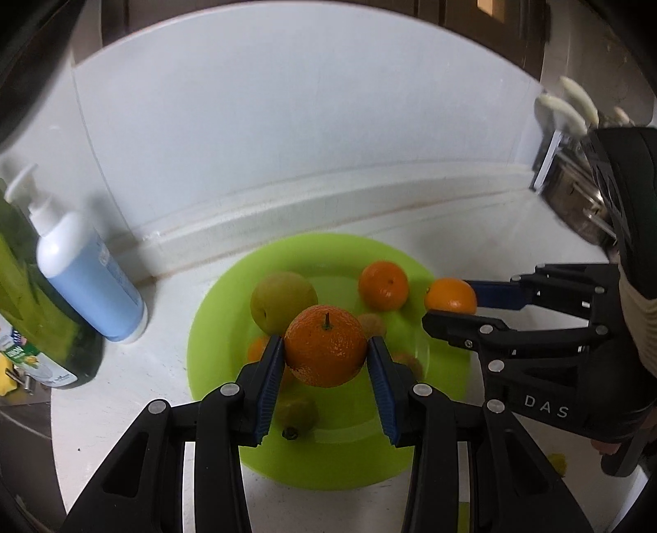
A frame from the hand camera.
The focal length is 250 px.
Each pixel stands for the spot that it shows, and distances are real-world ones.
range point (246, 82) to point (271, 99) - 28 millimeters
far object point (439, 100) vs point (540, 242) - point (540, 242)
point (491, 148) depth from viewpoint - 309 millimeters
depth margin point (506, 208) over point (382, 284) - 158 millimeters
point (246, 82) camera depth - 154 millimeters
